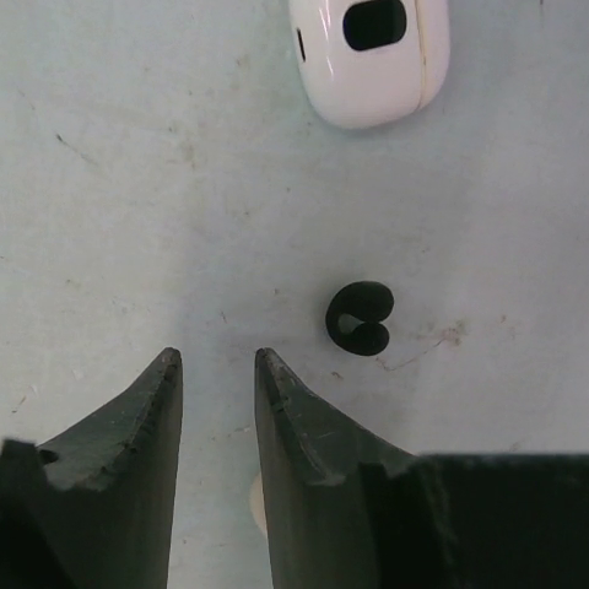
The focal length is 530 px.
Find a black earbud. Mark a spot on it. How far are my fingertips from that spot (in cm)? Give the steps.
Where the fingertips would meet: at (215, 359), depth ~ 14.9 cm
Black earbud: at (363, 301), depth ~ 17.8 cm
Forward = object depth - fingertip depth = 17.8 - 14.9 = 2.9 cm
Right of the fingertips ~ 5.0 cm
Down from the fingertips ~ -1.6 cm
Straight-line distance = sqrt(forward**2 + right**2 + down**2) = sqrt(2.9**2 + 5.0**2 + (-1.6)**2) = 6.0 cm
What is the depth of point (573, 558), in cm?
3.0
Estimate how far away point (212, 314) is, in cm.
17.2
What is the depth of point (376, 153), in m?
0.176
